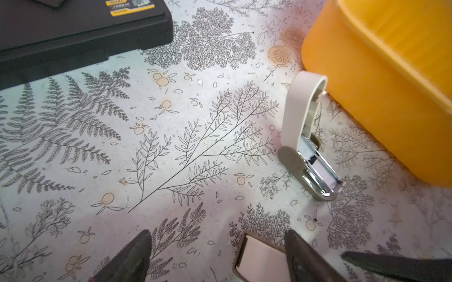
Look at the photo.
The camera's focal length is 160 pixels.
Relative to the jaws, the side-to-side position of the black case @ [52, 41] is 0.13 metres left.
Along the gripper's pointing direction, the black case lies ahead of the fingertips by 0.09 metres.
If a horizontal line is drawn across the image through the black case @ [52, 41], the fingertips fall below it.
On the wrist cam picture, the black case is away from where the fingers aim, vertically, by 0.10 metres up.
